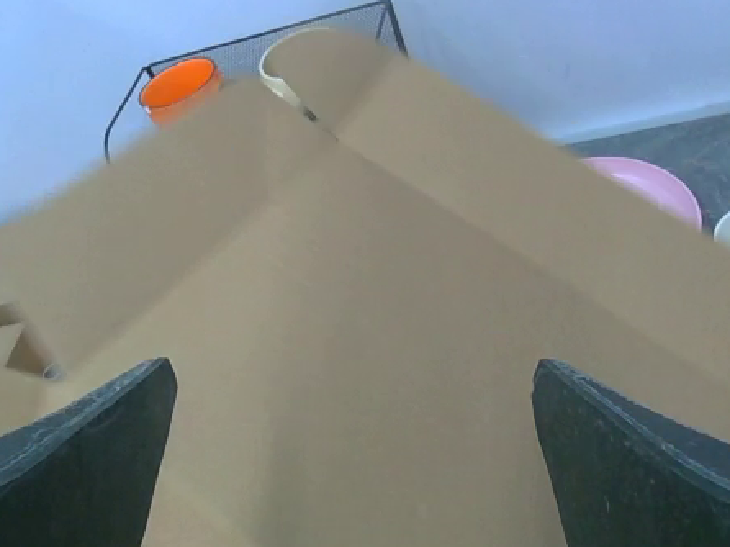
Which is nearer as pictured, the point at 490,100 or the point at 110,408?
the point at 110,408

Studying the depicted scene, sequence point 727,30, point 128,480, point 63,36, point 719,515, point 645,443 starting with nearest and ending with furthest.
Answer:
1. point 719,515
2. point 645,443
3. point 128,480
4. point 727,30
5. point 63,36

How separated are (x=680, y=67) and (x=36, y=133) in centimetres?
82.6

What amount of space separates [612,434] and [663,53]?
748 mm

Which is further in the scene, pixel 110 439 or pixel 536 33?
pixel 536 33

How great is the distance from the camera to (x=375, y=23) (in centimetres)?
65.2

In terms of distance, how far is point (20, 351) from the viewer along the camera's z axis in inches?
30.88

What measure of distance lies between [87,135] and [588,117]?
66.1 cm

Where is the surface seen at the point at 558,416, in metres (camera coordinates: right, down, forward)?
(0.040, 0.029, 0.130)

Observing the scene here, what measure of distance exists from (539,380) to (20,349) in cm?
79.5

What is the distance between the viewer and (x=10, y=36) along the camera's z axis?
2.496ft

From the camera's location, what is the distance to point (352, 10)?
672mm

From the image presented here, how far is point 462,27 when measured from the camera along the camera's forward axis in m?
0.723

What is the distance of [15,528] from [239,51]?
2.217 ft

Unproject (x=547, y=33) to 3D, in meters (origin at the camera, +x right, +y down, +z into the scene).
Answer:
(0.205, -0.269, 0.722)

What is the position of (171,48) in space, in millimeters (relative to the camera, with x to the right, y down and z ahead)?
(-232, -269, 763)

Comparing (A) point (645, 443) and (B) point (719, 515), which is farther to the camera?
(A) point (645, 443)

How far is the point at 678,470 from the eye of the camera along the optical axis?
0.272 ft

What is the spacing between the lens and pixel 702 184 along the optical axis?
2.272ft

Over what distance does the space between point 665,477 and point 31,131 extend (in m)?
0.953

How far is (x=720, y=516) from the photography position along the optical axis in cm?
7.3

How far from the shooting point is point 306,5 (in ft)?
2.345

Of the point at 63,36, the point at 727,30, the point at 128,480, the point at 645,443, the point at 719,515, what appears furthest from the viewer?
the point at 63,36
